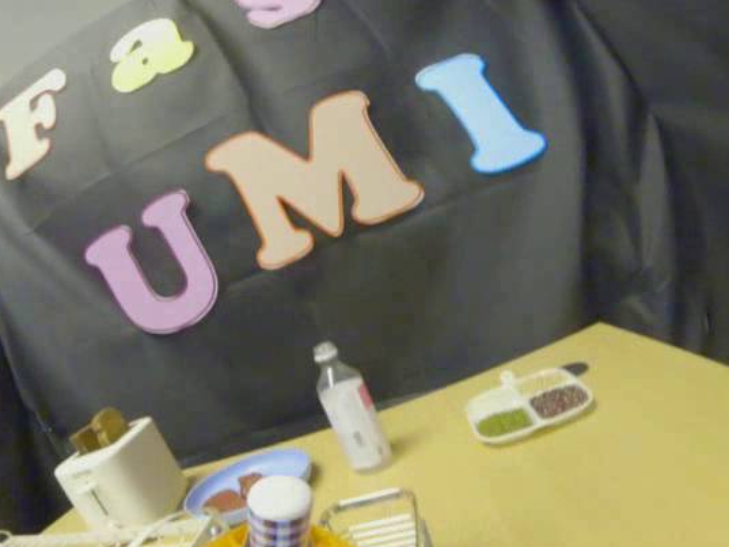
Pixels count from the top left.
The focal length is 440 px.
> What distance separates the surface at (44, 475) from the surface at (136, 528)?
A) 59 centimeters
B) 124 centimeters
A
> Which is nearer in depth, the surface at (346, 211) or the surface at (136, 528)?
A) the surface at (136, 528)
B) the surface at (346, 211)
A
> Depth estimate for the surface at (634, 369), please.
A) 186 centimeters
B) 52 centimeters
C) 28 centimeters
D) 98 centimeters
B
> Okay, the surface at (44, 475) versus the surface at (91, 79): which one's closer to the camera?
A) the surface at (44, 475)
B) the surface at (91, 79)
A
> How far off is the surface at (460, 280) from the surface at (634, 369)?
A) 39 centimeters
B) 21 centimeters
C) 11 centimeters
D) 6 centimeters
A
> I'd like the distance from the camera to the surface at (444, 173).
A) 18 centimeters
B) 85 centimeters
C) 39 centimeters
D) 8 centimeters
B
